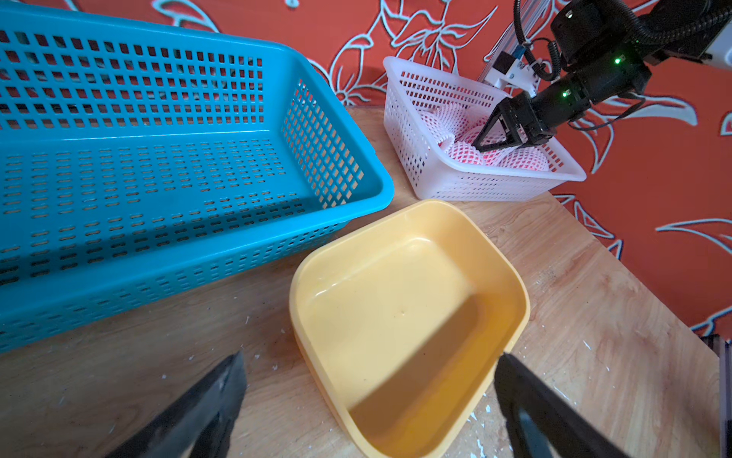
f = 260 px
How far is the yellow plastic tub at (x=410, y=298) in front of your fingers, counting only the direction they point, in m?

0.167m

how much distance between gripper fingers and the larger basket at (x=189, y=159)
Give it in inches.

12.5in

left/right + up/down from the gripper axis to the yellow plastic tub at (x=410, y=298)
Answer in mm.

right 47mm, down 122mm

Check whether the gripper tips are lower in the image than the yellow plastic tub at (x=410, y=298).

yes

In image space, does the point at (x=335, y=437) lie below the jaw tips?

yes

